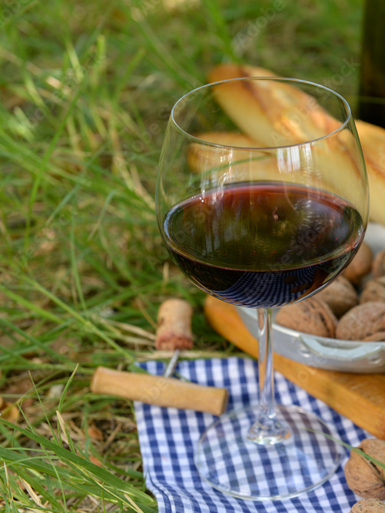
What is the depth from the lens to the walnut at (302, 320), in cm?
85.6
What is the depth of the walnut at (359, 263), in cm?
92.6
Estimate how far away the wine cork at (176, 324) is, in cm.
90.3
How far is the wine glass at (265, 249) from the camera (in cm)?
75.3
